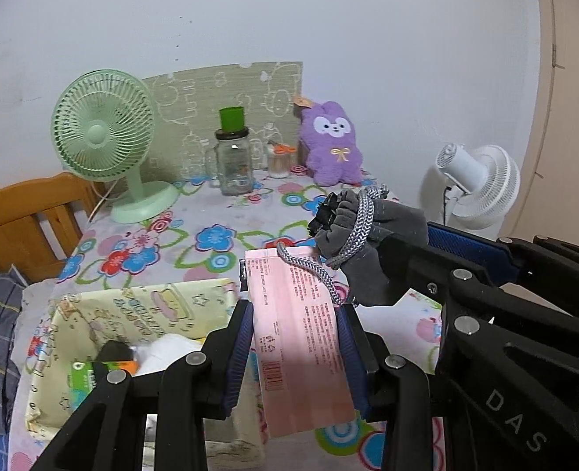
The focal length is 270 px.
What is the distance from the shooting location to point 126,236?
0.470 m

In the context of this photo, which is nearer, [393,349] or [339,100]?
[393,349]

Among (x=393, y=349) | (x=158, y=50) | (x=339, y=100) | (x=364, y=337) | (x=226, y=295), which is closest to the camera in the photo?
(x=364, y=337)

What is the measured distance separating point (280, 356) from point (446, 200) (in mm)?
805

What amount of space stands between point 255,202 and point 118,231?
0.300 m

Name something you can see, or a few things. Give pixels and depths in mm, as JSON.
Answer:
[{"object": "open fabric basket", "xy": [84, 305], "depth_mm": 218}, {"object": "pink packet", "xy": [303, 341], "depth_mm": 113}]

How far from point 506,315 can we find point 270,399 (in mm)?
93

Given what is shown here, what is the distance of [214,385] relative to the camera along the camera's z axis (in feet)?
0.230

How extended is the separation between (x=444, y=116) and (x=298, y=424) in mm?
946

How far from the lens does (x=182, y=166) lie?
656 millimetres

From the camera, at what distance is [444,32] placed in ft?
1.829

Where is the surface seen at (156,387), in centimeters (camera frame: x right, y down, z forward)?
(-4.1, 4.7, 6.7)

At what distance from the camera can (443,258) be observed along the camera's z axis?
3.55 inches

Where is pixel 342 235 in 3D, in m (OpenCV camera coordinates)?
(0.024, 0.000, 0.122)

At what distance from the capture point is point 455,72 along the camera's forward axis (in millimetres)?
645

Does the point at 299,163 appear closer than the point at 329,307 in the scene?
No

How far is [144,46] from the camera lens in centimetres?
45.5

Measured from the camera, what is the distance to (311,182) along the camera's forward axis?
2.067ft
